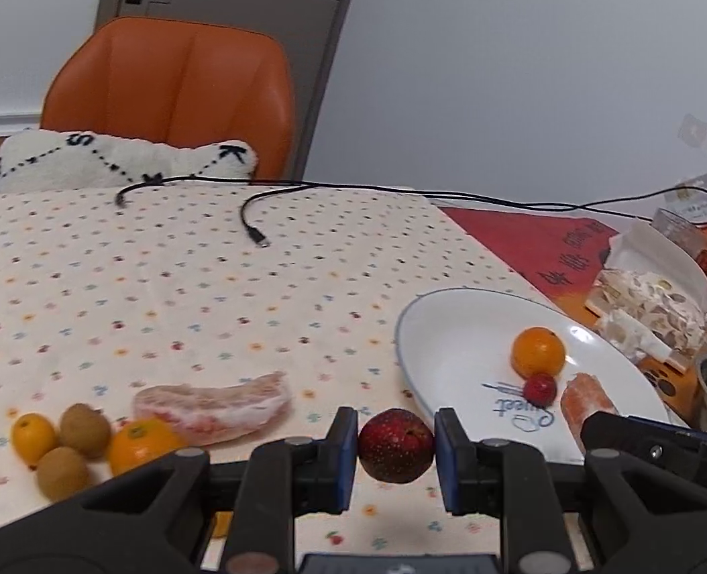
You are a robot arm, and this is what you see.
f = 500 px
(1) Are the camera and the orange chair near (170, 96) separated by more than 110 centimeters? (yes/no)
Solution: No
(2) Could you estimate how far the spot at (64, 257) is from the camera, in cm? Answer in a sentence.
Solution: From the viewpoint of this photo, the spot at (64, 257) is 35.1 centimeters away.
(3) What's the camera depth reading for the spot at (314, 279), in cm? Answer in a sentence.
Solution: The depth of the spot at (314, 279) is 40.9 centimeters.
(4) quick q: the small dark red fruit near (396, 444) farther from cam than the white plate near (451, 351)? (yes/no)
Solution: No
(5) depth from camera for the spot at (369, 516)
Measure in cm. Answer in a sentence.
Solution: The photo places the spot at (369, 516) at a depth of 22.8 centimeters.
(6) What depth would a depth sensor at the camera report for the spot at (237, 8), in cm? Answer in a sentence.
Solution: The spot at (237, 8) lies at roughly 146.6 centimeters from the camera.
